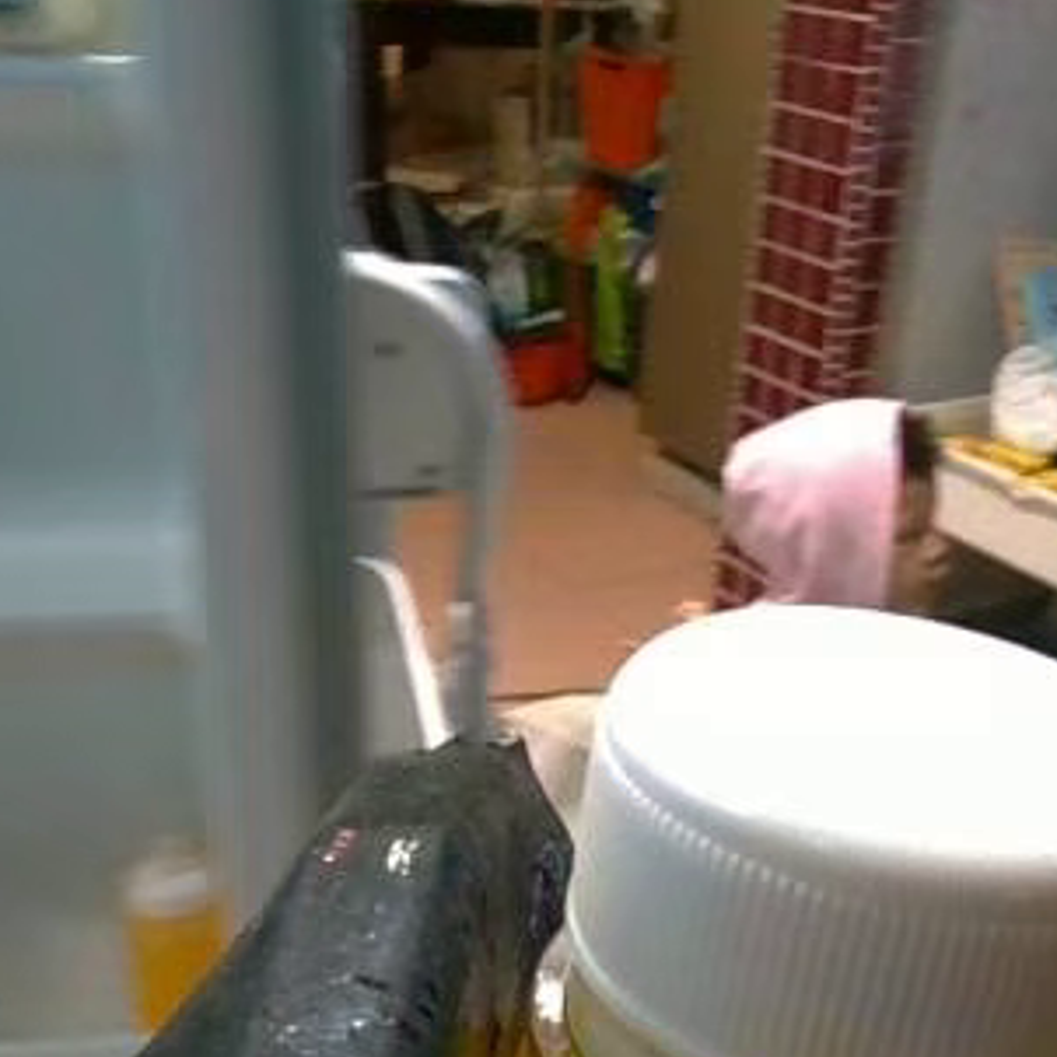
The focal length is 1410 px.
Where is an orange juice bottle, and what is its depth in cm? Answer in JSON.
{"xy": [176, 925], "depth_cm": 66.2}
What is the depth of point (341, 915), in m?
0.066
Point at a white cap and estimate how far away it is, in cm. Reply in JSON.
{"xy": [890, 887], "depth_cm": 5.8}
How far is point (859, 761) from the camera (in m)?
0.065
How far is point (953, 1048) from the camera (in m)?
0.060
